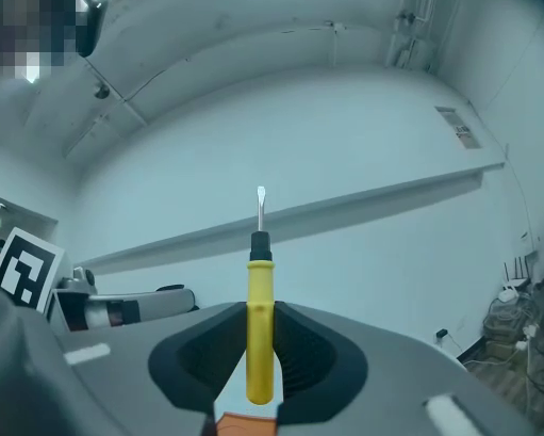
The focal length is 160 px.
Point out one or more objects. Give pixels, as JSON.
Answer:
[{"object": "screwdriver", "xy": [258, 320]}]

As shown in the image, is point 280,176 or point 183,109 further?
point 183,109

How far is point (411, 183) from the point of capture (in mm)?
943

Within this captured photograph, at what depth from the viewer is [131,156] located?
4.799 ft

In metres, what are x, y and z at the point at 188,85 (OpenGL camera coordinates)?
(-0.886, 1.469, -1.375)

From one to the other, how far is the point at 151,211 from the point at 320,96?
5.804 feet

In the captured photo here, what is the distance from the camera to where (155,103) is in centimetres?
141.6

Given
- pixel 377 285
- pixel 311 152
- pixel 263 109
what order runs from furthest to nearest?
pixel 263 109 → pixel 311 152 → pixel 377 285

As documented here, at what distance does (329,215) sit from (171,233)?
1123mm

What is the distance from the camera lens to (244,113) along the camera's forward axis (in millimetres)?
1302

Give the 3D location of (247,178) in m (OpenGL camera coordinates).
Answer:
(-0.165, 0.270, -1.077)

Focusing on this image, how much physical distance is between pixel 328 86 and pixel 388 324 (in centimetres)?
199.4

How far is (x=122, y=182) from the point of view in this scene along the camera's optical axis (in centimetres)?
135.0

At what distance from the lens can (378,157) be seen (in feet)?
3.225

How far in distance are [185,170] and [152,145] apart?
2.394 feet

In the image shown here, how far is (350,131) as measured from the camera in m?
1.079

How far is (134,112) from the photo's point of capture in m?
1.367
